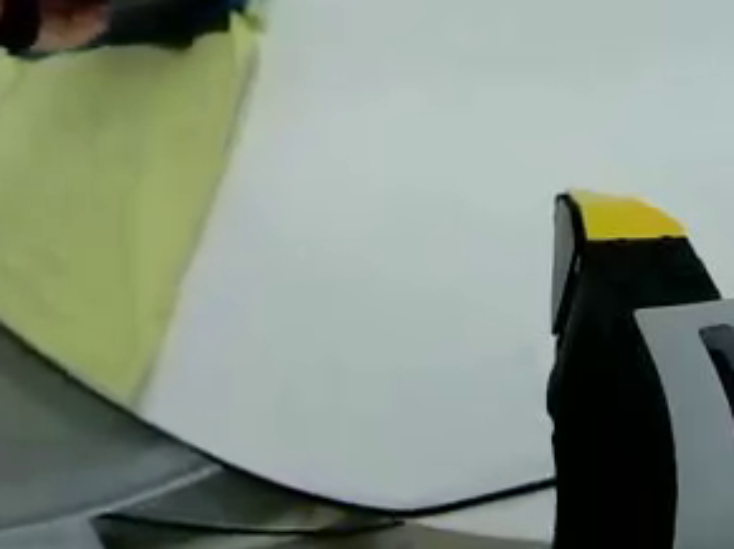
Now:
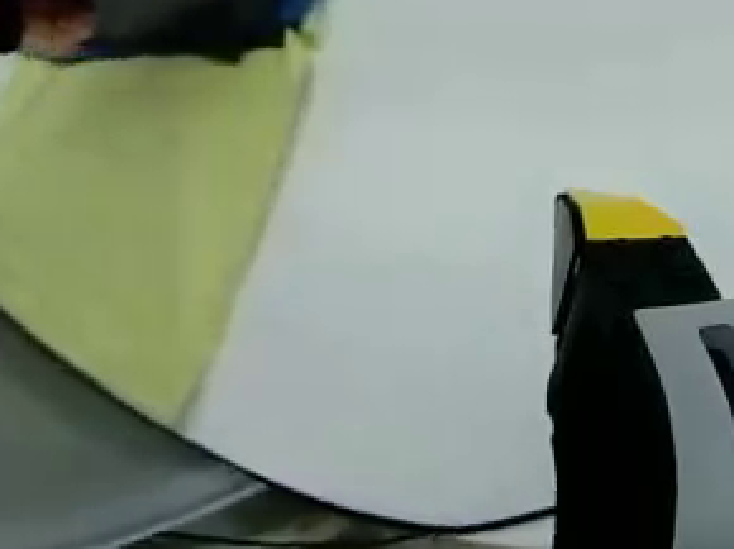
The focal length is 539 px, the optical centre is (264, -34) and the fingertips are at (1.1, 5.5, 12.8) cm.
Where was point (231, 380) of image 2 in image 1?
[181, 361]
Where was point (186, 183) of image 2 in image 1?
[141, 170]
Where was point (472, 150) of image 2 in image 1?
[414, 128]
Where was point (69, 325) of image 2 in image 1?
[36, 311]
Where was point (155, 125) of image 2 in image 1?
[114, 114]
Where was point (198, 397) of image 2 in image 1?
[150, 377]
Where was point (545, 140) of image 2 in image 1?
[491, 117]
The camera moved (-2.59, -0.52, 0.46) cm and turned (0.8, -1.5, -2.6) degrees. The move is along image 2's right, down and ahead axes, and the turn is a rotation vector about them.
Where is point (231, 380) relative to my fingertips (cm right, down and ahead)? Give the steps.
In image 1: (181, 361)
Lens distortion: too large to triangulate
Depth ≈ 19.2 cm
Right of the camera ≈ -1.5 cm
Down from the camera ≈ 19.0 cm
Offset = (right, down, depth) - fingertips = (-1.5, 19.0, 19.2) - (1.1, 5.5, 12.8) = (-2.6, 13.5, 6.4) cm
Between the fingers? no
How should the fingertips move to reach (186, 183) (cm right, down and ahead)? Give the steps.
In image 1: (141, 170)
Lens distortion: too large to triangulate
Depth ≈ 29.9 cm
Right of the camera ≈ -4.6 cm
Down from the camera ≈ 12.9 cm
Offset = (right, down, depth) - fingertips = (-4.6, 12.9, 29.9) - (1.1, 5.5, 12.8) = (-5.7, 7.4, 17.1) cm
Between the fingers? no
